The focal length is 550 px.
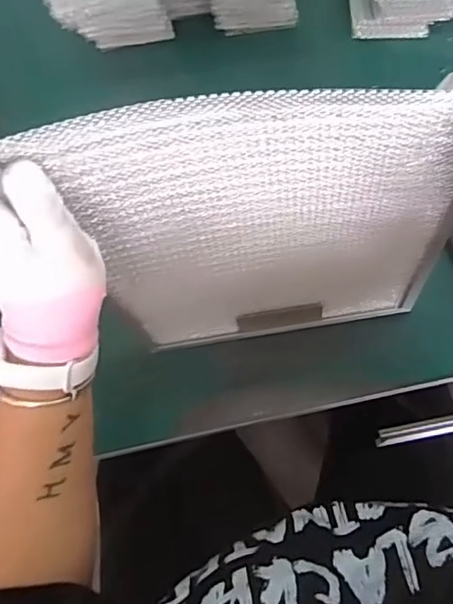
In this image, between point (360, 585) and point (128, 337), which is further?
point (128, 337)

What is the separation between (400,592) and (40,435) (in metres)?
0.24

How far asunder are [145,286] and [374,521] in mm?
246

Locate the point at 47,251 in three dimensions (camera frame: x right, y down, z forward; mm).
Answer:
(-97, -30, 325)

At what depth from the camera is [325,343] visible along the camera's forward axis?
22.99 inches

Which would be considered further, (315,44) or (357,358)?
(315,44)

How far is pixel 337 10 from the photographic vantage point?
720 millimetres

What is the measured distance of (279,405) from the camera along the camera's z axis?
573 mm

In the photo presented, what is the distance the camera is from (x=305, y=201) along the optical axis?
1.218 ft

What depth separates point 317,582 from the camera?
33.6cm

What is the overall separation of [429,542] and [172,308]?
0.29m

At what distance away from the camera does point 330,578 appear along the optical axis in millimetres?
343

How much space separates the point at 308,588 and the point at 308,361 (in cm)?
27.9

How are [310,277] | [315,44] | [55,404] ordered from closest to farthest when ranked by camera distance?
[55,404], [310,277], [315,44]

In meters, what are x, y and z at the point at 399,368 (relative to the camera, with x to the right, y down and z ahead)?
(0.191, 0.070, 0.572)

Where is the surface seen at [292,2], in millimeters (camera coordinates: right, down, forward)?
(92, -404, 691)

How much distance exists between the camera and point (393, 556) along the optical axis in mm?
338

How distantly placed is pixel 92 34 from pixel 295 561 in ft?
2.22

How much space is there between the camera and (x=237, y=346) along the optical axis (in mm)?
584

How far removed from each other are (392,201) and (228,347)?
274mm

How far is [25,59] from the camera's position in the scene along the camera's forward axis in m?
0.94

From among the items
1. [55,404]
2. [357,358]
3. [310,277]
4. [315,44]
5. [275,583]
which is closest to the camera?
[275,583]

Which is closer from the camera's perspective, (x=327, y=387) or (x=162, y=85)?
(x=327, y=387)
